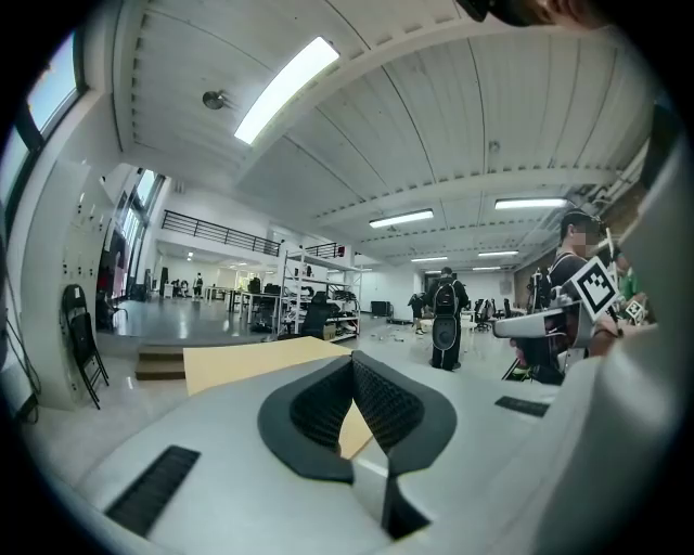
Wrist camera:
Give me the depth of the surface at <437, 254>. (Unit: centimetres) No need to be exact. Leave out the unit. 531
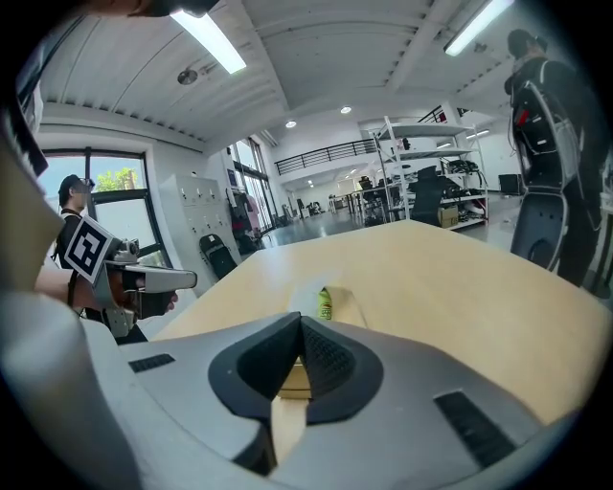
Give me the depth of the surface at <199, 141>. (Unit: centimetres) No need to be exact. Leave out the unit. 215
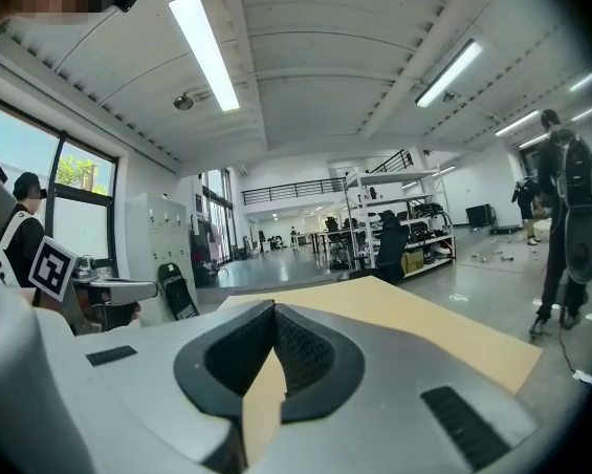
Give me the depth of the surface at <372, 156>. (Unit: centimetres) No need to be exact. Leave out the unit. 522
